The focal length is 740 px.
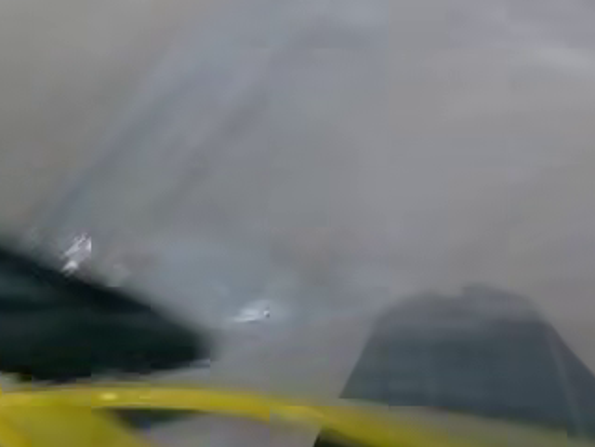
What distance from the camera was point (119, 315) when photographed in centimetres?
13.7

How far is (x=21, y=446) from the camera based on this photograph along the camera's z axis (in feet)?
0.43

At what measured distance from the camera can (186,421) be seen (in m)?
0.12

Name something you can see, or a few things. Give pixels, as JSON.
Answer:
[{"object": "strip", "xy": [408, 434]}]

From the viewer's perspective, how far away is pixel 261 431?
0.381ft
